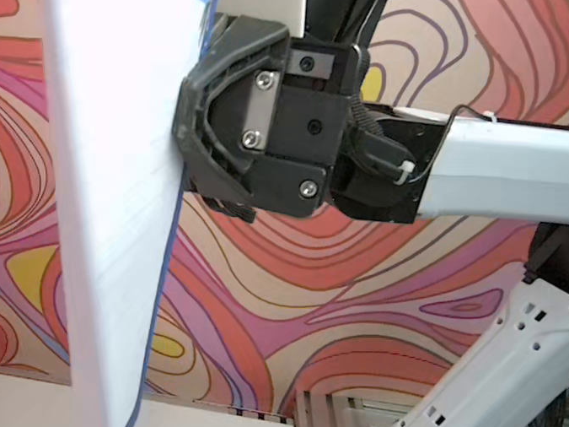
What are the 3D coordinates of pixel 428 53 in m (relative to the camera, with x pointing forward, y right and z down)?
(0.718, 0.144, -0.163)

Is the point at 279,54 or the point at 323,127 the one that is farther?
the point at 323,127

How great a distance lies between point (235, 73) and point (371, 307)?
632mm

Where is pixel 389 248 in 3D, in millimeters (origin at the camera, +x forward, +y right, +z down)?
(777, 117, 43)

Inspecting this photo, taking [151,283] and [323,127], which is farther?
[323,127]

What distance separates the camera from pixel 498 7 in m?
0.706

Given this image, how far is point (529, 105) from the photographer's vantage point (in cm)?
74.3

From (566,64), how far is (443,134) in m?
0.412

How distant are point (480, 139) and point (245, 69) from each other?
0.727 ft

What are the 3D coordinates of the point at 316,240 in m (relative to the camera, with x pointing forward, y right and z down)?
(0.769, 0.032, 0.034)

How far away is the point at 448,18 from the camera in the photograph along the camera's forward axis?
2.316 feet

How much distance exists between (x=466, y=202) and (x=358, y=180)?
0.284 feet

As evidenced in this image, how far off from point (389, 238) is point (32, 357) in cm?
54.6

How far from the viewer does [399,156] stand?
352 millimetres

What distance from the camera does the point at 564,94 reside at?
2.433ft

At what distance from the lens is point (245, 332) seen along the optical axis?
2.667 feet

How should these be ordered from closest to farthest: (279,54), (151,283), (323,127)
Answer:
1. (151,283)
2. (279,54)
3. (323,127)

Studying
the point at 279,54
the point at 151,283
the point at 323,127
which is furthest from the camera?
the point at 323,127

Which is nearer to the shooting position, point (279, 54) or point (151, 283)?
point (151, 283)

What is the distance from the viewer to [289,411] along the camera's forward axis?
0.862 m

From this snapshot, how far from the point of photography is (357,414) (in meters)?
0.823

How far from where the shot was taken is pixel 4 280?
782 mm
